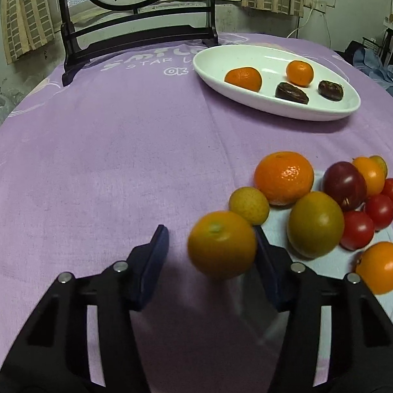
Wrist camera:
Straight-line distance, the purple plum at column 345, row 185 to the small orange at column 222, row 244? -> Roughly 9.6 centimeters.
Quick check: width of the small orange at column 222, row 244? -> Just about 3.4 centimeters.
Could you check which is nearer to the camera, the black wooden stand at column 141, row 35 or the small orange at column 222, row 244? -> The small orange is closer.
